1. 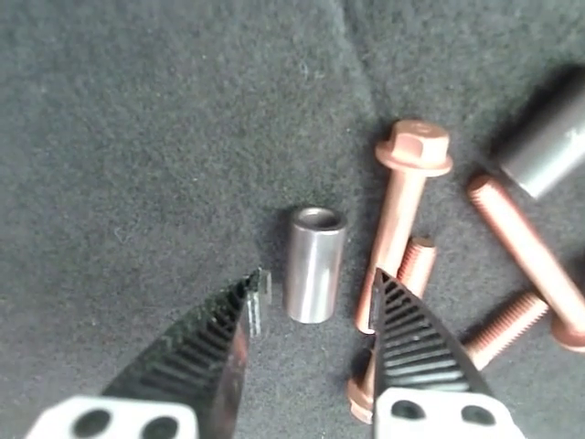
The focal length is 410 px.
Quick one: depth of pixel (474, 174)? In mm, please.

135 millimeters

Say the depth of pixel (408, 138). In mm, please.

120 millimeters

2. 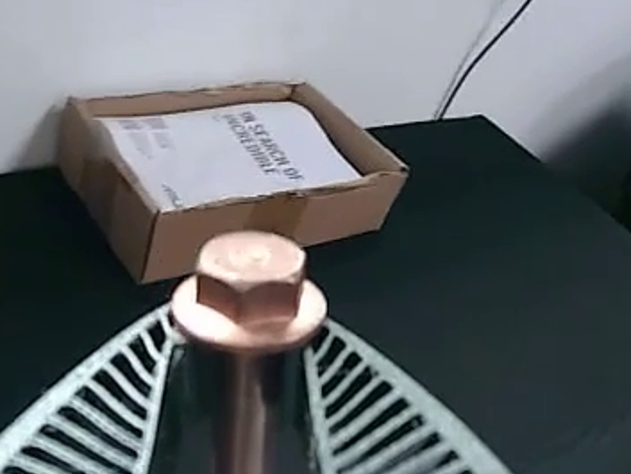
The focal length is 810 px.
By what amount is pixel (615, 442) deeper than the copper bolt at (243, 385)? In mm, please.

336 millimeters

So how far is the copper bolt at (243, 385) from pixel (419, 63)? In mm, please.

612 millimeters

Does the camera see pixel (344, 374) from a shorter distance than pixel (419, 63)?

Yep

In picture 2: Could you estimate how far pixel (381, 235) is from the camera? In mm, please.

485 millimeters

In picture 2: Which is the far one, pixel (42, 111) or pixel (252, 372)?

Pixel (42, 111)

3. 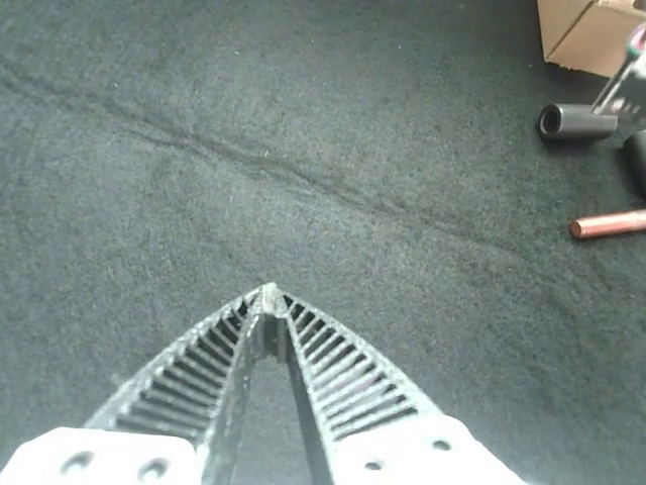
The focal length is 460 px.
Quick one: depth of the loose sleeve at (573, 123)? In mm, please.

217 millimeters

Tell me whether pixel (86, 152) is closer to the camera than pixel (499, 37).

Yep

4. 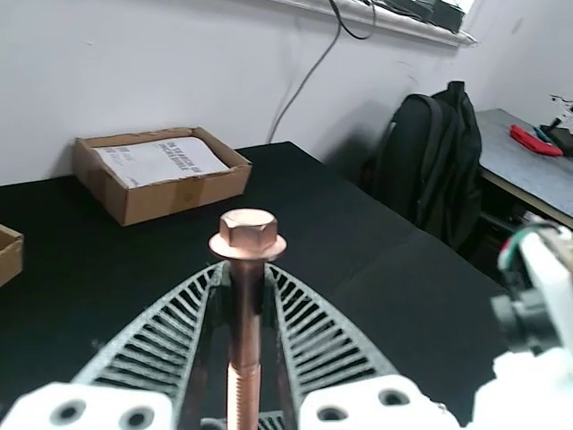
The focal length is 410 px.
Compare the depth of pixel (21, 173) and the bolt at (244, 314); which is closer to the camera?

The bolt at (244, 314)

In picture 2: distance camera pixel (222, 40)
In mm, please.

548 millimeters

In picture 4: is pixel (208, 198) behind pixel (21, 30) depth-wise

Yep

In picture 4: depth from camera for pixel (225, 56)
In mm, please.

615 millimeters

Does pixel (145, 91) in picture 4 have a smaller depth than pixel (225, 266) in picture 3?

Nope

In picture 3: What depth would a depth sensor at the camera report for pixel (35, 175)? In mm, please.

169 millimeters

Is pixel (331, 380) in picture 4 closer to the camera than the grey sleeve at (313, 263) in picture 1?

Yep

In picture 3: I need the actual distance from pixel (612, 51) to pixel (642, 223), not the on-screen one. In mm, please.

95 millimeters

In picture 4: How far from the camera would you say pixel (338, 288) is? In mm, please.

502 millimeters

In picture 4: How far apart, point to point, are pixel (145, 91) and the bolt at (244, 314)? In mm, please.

489 millimeters

